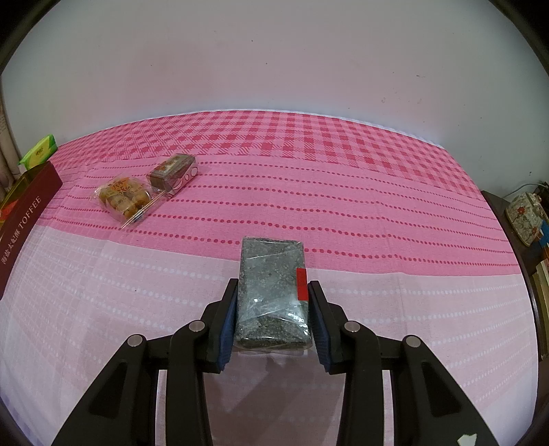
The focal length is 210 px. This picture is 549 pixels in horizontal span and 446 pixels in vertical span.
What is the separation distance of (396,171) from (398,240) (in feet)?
0.38

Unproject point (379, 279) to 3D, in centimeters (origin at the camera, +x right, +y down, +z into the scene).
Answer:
(7.3, 3.2, 13.1)

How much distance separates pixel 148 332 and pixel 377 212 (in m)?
0.20

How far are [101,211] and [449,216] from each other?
0.38 m

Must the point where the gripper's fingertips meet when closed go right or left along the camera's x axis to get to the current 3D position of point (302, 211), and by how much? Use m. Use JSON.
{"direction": "right", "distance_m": 0.022}

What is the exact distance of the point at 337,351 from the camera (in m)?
0.07

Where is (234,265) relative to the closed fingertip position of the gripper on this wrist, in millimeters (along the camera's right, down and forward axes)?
(-27, -15, 8)

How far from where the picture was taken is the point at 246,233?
15.4cm

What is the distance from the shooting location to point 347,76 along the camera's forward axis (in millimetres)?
265

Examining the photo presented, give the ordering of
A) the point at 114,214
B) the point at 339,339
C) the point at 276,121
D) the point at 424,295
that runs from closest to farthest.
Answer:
1. the point at 339,339
2. the point at 424,295
3. the point at 114,214
4. the point at 276,121

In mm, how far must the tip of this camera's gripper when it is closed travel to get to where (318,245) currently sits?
46

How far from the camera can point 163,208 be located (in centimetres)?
17.0

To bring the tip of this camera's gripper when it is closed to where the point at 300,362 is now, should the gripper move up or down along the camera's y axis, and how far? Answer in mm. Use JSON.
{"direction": "down", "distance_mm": 34}

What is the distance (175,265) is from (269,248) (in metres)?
0.07

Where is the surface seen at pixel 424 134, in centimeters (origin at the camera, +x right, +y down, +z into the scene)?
(30.1, -19.6, 30.8)

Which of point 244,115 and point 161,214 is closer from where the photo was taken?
point 161,214

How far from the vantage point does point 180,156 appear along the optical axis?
0.615ft

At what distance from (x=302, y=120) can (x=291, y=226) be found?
0.738 feet

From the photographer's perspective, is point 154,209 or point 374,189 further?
point 374,189

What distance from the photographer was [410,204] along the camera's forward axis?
0.18 metres

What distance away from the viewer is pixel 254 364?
98mm

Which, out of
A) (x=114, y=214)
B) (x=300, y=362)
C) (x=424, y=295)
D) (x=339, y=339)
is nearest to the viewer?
(x=339, y=339)

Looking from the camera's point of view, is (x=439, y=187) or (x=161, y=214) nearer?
(x=161, y=214)

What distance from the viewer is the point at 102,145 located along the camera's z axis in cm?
27.9

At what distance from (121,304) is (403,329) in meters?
0.19

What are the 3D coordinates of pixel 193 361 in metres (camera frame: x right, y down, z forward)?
(-0.026, 0.042, 0.056)

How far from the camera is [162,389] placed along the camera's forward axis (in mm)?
83
